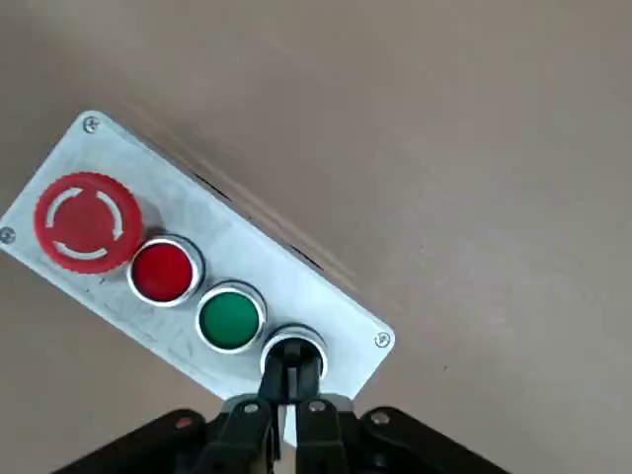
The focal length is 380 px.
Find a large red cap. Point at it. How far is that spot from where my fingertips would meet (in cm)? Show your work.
Where the fingertips would meet: at (296, 372), depth: about 15.6 cm
Large red cap: at (84, 222), depth: about 14.0 cm
Ahead = object depth - fingertip depth = 14.0 - 15.6 = -1.6 cm
Right of the fingertips: about -7.8 cm
Down from the fingertips: about -6.1 cm
Total distance = sqrt(ahead^2 + right^2 + down^2) = sqrt((-1.6)^2 + (-7.8)^2 + (-6.1)^2) = 10.0 cm
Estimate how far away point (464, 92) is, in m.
0.23
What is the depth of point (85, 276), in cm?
16.1
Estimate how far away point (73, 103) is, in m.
0.22
